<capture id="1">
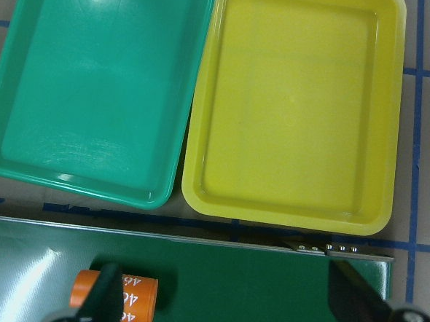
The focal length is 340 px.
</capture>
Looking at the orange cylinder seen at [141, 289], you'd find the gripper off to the right in this shot.
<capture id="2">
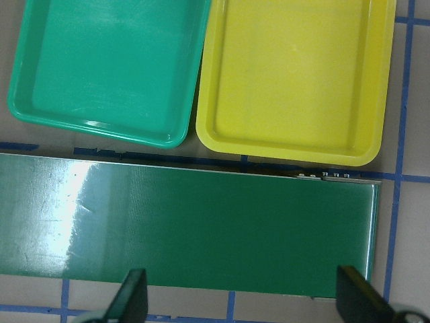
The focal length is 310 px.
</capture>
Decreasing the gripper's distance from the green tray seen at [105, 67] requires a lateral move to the left.
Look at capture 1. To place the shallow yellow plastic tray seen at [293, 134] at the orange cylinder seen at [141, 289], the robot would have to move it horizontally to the left in the image.
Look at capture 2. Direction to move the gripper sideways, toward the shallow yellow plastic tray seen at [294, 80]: right.
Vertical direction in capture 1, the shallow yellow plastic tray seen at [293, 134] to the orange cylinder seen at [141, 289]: down.
